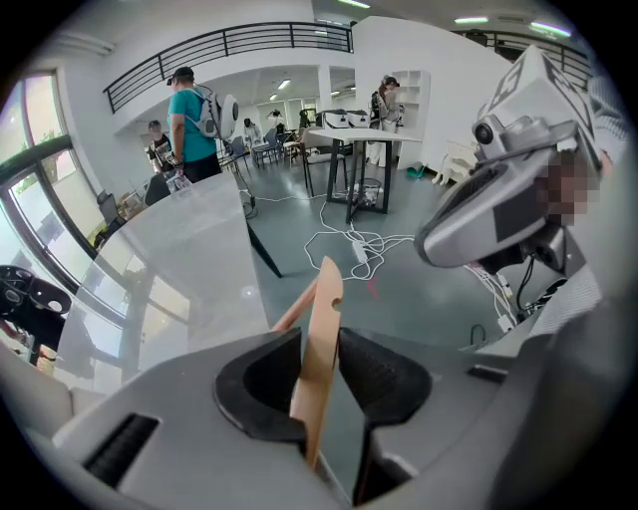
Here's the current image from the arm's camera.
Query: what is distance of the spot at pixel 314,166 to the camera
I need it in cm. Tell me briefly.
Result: The camera is separated from the spot at pixel 314,166 by 275.8 cm.
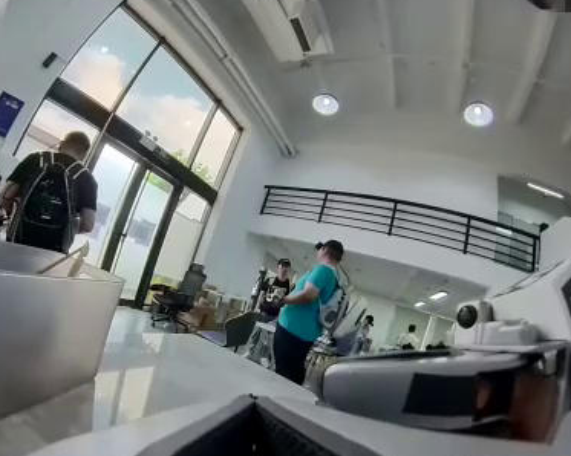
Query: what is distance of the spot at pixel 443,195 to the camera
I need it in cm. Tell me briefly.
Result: The camera is separated from the spot at pixel 443,195 by 458.9 cm.
